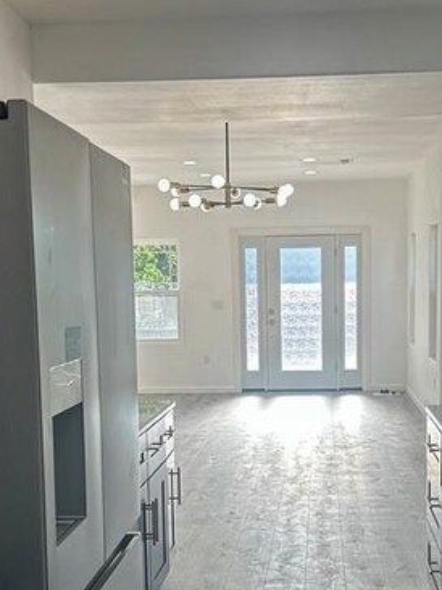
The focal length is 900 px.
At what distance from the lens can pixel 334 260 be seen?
1128 cm

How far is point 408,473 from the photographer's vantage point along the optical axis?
6.62 m

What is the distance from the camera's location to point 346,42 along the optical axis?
436 cm

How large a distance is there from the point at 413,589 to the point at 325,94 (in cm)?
275

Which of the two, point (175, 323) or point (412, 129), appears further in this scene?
point (175, 323)

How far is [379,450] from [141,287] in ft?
16.2

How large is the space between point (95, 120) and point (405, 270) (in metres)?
6.15

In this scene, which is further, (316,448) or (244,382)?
(244,382)

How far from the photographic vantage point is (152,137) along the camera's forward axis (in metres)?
7.31

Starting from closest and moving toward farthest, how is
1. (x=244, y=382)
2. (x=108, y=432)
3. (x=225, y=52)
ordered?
1. (x=108, y=432)
2. (x=225, y=52)
3. (x=244, y=382)

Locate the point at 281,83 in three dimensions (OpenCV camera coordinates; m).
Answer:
(0.31, -1.05, 4.65)

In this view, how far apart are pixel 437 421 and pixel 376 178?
7728 mm

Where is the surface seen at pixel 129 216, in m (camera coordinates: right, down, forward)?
(-0.24, -0.20, 2.43)

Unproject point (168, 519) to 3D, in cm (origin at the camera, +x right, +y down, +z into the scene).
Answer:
(-26, 111, 439)

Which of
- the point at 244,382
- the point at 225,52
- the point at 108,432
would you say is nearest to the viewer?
the point at 108,432

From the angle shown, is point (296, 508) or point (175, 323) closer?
point (296, 508)

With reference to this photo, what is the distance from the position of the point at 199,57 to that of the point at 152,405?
1.68 m

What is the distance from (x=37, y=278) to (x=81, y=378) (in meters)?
0.32

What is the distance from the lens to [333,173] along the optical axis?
34.2ft

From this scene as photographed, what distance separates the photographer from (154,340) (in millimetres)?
11686

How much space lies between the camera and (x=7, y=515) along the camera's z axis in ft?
5.33

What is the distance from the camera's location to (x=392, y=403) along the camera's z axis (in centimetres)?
1027

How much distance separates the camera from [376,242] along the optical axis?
1117 cm
